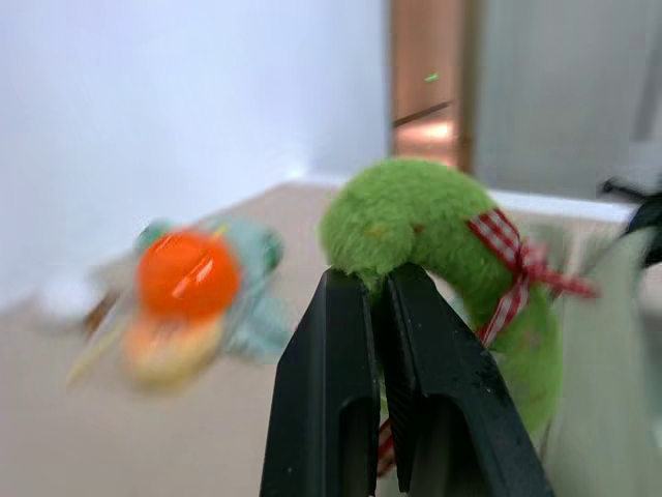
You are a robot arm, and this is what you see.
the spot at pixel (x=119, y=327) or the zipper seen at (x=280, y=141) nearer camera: Not in view
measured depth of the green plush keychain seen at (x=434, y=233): 9.4 centimetres
